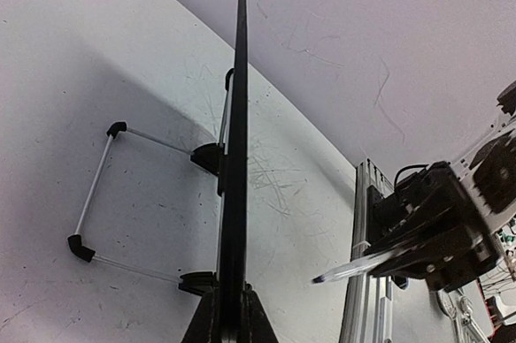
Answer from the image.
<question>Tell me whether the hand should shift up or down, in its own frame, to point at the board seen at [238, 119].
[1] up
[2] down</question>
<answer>1</answer>
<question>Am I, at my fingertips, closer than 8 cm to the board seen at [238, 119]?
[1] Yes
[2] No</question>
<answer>1</answer>
